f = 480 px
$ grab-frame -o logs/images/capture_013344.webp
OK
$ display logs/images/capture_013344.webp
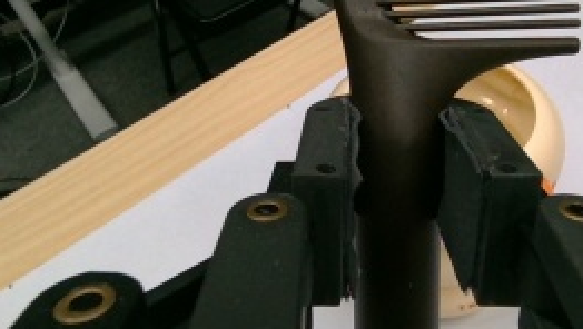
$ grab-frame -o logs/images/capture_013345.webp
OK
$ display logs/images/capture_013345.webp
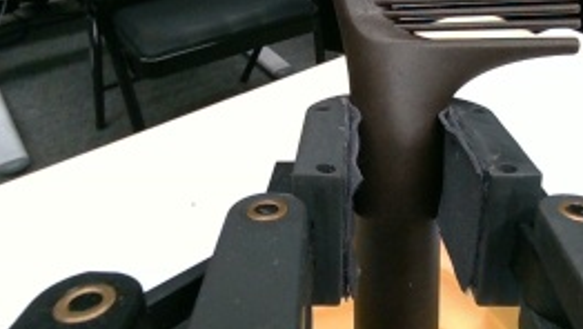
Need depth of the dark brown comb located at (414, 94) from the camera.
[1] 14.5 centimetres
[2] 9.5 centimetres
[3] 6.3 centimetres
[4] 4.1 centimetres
[2] 9.5 centimetres
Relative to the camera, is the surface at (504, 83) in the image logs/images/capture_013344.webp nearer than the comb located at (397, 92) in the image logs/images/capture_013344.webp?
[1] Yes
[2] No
[2] No
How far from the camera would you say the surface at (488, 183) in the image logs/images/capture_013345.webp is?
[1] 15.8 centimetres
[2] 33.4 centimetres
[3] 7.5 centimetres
[3] 7.5 centimetres
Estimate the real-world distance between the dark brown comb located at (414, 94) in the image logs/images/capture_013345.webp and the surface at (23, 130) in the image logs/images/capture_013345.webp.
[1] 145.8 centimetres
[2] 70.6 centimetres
[1] 145.8 centimetres
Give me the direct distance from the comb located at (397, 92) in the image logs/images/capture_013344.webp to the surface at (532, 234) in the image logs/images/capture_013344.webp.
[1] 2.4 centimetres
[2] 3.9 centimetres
[2] 3.9 centimetres
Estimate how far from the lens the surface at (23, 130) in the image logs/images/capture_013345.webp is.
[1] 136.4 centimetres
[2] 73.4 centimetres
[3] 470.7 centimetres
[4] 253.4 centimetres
[1] 136.4 centimetres
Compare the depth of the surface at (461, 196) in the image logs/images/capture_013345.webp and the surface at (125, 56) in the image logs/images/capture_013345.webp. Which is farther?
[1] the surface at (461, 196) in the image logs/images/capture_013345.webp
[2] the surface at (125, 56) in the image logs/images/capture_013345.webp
[2] the surface at (125, 56) in the image logs/images/capture_013345.webp
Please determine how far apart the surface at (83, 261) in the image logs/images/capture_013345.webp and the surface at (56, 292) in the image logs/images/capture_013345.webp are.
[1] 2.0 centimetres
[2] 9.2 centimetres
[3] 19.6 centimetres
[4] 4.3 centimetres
[3] 19.6 centimetres
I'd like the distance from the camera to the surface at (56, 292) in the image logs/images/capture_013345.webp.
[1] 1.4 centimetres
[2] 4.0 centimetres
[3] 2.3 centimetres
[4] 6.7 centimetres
[4] 6.7 centimetres
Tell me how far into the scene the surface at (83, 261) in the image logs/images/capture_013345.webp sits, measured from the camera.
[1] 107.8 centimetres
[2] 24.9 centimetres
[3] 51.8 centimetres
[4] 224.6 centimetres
[2] 24.9 centimetres
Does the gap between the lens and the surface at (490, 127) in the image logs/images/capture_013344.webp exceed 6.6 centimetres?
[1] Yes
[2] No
[1] Yes
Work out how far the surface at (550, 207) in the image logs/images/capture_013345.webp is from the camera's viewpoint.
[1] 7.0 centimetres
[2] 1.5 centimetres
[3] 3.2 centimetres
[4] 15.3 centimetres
[1] 7.0 centimetres
